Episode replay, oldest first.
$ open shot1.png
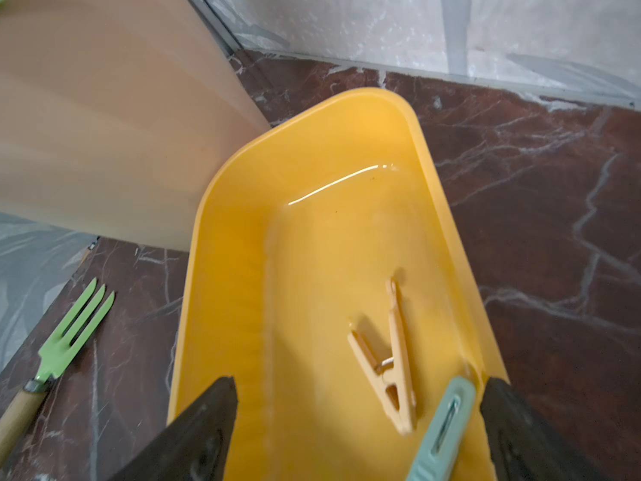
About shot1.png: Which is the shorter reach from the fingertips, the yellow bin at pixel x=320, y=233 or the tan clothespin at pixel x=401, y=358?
tan clothespin
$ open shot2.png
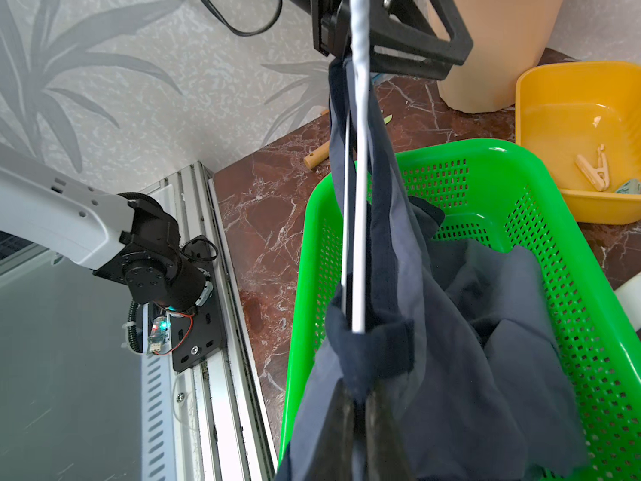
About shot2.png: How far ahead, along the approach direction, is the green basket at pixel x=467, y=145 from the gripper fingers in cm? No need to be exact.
29
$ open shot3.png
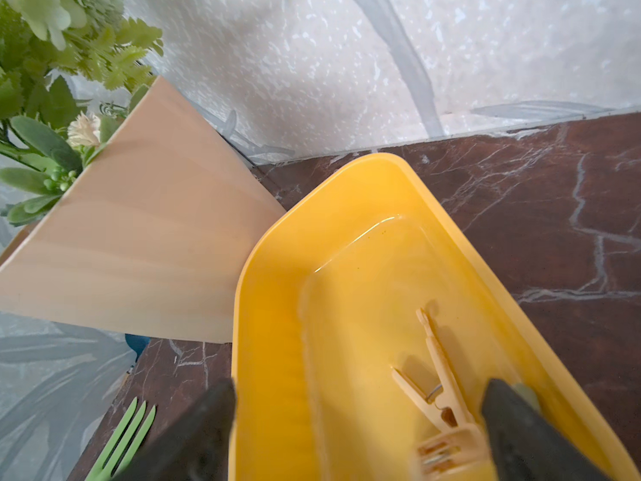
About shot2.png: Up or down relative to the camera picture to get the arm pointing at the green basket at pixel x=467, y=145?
up
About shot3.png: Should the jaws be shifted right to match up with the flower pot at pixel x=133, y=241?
no
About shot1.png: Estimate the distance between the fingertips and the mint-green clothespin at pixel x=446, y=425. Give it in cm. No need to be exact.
7
